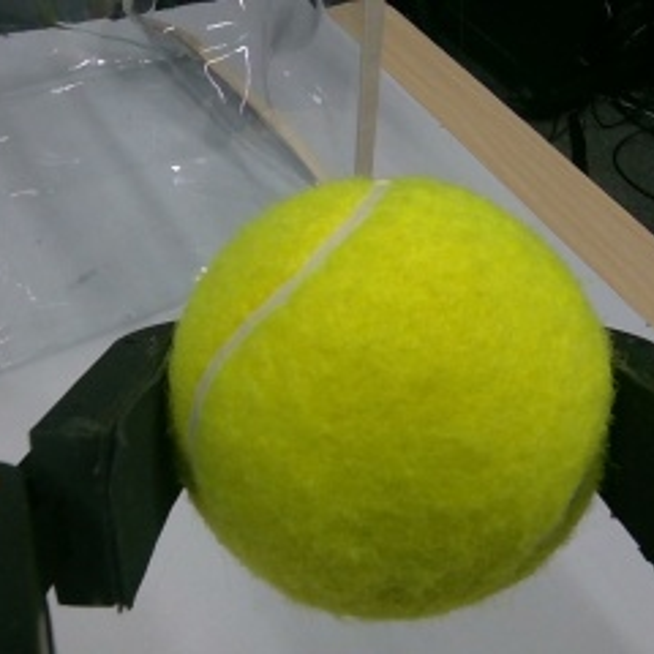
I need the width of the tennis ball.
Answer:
Approx. 5.8cm
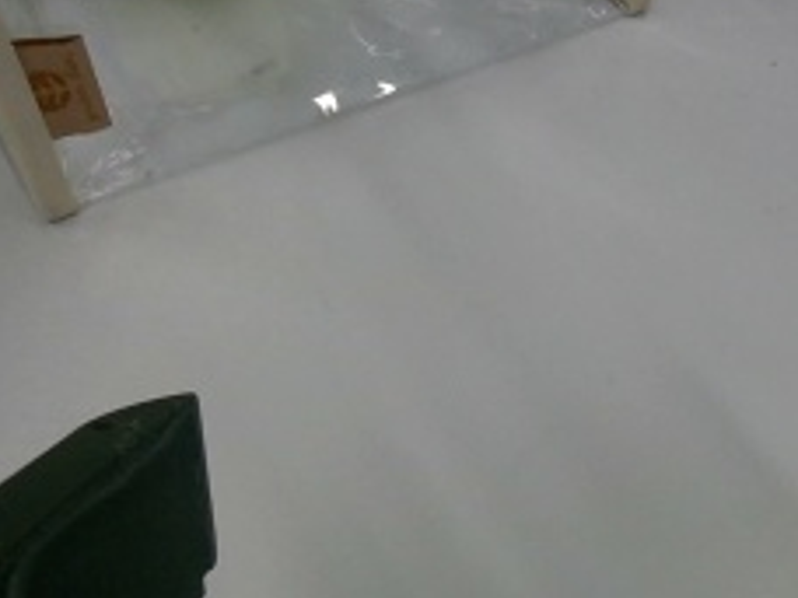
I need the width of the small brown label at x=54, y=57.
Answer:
Approx. 1.7cm
